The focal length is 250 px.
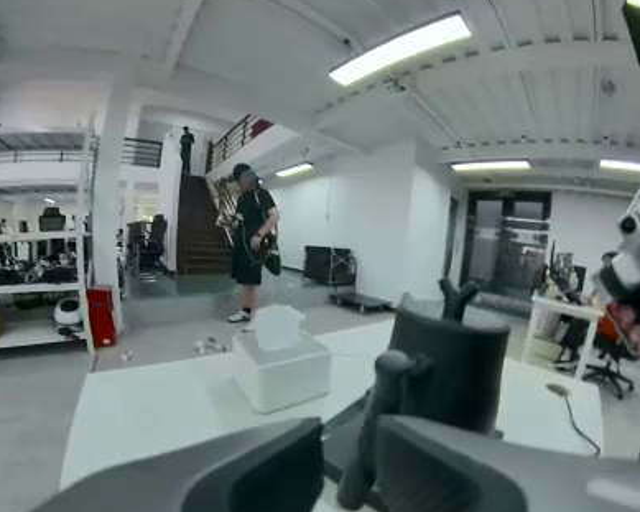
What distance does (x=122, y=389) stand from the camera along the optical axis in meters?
0.301

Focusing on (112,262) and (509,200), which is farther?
(509,200)

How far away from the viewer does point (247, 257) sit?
8.396 feet

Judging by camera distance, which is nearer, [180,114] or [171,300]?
[171,300]

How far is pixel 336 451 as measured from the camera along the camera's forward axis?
7.99 inches

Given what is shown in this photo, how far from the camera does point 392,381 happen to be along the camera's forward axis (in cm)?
13.2

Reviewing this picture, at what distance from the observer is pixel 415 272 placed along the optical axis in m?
3.982

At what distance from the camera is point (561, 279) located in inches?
59.82

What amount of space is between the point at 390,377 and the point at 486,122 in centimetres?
388.3

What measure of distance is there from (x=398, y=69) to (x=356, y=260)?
3033 millimetres

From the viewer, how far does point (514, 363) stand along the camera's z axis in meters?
0.448

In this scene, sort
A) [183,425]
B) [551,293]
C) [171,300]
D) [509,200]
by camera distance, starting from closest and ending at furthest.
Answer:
[183,425]
[551,293]
[171,300]
[509,200]

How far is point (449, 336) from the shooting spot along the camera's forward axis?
0.524 feet

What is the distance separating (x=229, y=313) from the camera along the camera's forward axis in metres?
3.042

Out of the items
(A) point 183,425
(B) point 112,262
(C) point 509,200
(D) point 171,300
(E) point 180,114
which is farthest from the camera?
(E) point 180,114

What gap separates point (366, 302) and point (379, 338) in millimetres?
3305

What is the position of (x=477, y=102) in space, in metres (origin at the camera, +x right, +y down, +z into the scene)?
(1.783, -1.871, 2.414)

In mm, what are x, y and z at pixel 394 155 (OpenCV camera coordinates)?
(1174, -1666, 3882)

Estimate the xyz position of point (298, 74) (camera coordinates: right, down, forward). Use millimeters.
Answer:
(-272, -2070, 2590)

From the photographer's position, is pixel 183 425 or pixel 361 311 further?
pixel 361 311

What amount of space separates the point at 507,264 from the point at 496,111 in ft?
10.884

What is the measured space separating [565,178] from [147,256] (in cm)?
789.1

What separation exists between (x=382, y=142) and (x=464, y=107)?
1.594 metres
